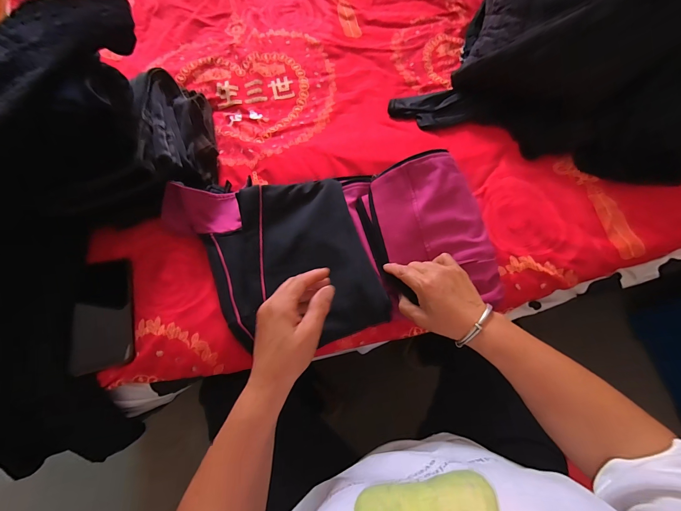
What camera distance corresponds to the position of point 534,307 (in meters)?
0.518

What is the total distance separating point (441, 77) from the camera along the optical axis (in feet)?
2.302

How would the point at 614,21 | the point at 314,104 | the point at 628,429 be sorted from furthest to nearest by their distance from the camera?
the point at 314,104 → the point at 614,21 → the point at 628,429

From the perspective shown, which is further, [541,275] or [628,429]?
[541,275]

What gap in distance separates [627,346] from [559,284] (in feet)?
2.341

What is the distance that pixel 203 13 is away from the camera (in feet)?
2.487

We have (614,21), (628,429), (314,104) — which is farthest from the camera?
(314,104)

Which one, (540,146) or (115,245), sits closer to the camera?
(115,245)

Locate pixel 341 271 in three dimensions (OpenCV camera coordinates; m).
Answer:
(0.002, 0.022, 0.430)

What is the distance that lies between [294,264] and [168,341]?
202 mm

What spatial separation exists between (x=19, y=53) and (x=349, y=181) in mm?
420

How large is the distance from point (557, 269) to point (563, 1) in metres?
0.456

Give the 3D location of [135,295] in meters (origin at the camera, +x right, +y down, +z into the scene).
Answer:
(-0.310, 0.060, 0.469)

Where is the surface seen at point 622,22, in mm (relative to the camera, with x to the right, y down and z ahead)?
(426, -352, 468)

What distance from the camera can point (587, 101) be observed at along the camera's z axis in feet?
1.687

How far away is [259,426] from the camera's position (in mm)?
290

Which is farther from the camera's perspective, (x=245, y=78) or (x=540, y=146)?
(x=245, y=78)

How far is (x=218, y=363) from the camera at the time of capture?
43.1cm

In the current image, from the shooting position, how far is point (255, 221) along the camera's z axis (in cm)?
45.7

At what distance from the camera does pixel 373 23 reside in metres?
0.764

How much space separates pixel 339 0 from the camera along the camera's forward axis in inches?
30.98

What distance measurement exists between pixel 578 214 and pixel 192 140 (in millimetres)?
662

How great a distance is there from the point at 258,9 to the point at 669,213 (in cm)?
95.1
